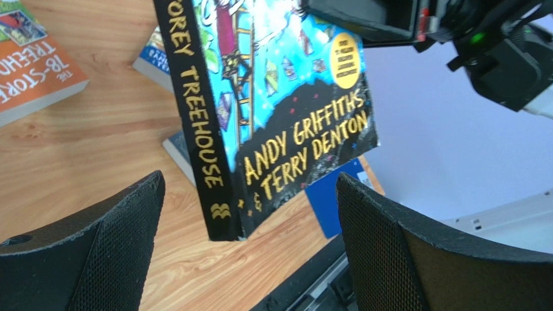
Operator: camera to the dark book at x=267, y=64 distance pls
Answer in cm. Reply in plain English.
Robot: Looks like 14.7 cm.
Operator: to reach the orange-green book at x=0, y=71 do the jaws go right? (Y/N)
Robot: N
Operator: Which way, and how far, should the hand shift sideways to be centered on the dark book at x=267, y=64? Answer in cm. Reply in plain English.
Robot: Roughly 0.8 cm right for the dark book at x=267, y=64.
Operator: How much approach distance remains between the fingertips and the orange-green book at x=0, y=71? Answer in cm. Reply in plain English.
Robot: 16.5 cm more.
